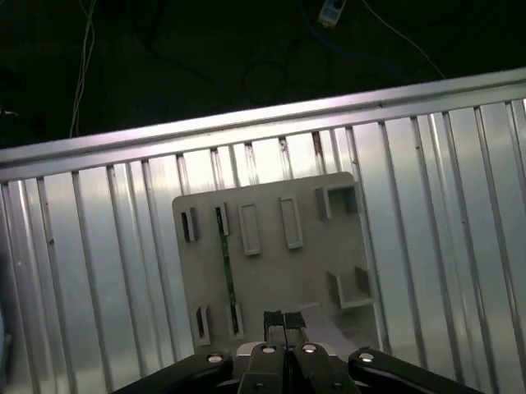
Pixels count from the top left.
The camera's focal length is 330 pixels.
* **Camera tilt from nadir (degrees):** 3
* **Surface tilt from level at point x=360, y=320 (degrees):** 2
